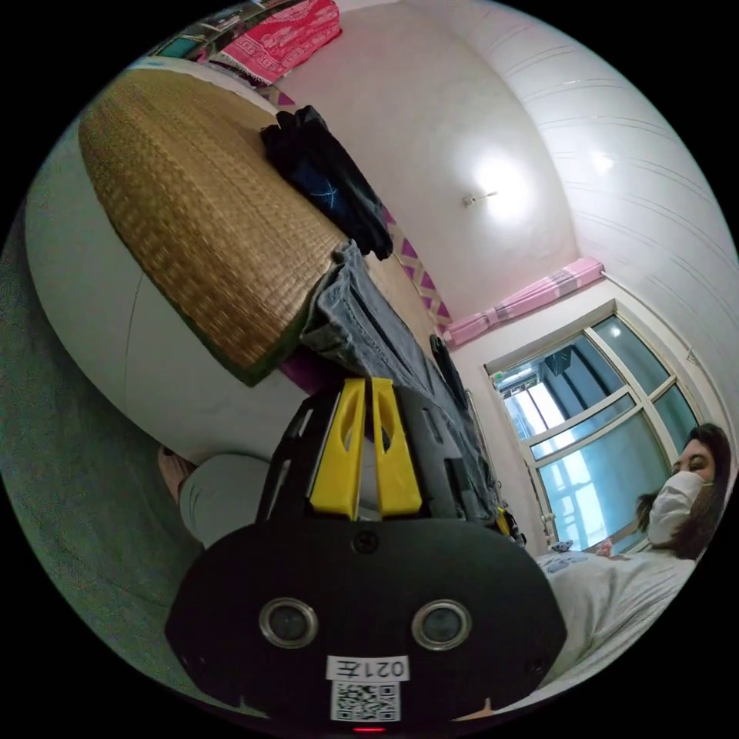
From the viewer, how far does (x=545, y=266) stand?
1730 mm

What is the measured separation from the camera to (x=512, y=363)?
1821mm

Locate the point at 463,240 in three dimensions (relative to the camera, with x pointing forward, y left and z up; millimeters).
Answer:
(1707, -836, 1275)

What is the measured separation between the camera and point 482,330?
80.09 inches

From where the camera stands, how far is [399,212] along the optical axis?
1.59 metres

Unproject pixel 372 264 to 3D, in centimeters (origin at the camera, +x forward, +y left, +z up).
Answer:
(63.6, 0.5, 35.5)

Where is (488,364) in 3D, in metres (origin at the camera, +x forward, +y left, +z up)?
(1.870, -1.062, 0.115)

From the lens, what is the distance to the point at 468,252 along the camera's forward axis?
177.7 centimetres

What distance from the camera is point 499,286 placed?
1.95 metres

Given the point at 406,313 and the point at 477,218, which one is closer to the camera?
the point at 406,313

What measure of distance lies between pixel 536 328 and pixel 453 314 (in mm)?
886

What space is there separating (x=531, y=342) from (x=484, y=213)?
1.27 m

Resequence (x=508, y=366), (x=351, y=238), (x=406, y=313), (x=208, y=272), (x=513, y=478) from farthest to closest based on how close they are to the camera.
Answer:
(x=508, y=366) → (x=513, y=478) → (x=406, y=313) → (x=351, y=238) → (x=208, y=272)

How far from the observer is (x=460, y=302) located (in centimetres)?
213.4

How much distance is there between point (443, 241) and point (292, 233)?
1.99 meters

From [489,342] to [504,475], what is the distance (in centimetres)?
125.7

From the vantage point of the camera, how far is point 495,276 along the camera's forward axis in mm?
1887

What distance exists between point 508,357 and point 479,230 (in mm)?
1227

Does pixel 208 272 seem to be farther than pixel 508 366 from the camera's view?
No

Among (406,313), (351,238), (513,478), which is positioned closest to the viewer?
(351,238)

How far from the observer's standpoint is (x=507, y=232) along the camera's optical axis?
1579mm

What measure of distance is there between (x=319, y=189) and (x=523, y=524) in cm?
187.6

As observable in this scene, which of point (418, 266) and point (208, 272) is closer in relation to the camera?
point (208, 272)
